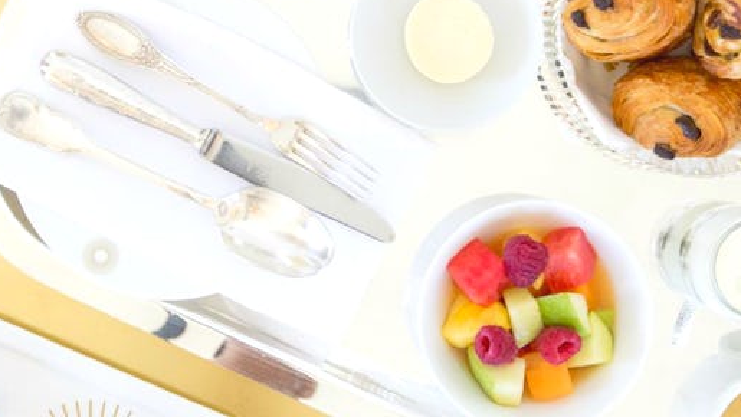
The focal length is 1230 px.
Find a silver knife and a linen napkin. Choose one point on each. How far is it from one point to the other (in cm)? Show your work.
Silver knife: at (216, 145), depth ≈ 67.1 cm
Linen napkin: at (147, 207), depth ≈ 68.1 cm
Gap in the image plane ≈ 5.3 cm
Depth gap = 68.1 - 67.1 = 1.0 cm
Straight-line distance = √(gap in the image plane² + depth gap²) = √(5.3² + 1.0²) = 5.4 cm
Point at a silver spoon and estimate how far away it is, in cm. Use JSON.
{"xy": [235, 213], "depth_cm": 66.9}
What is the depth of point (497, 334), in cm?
62.8
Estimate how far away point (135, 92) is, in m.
0.676
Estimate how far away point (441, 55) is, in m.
0.671
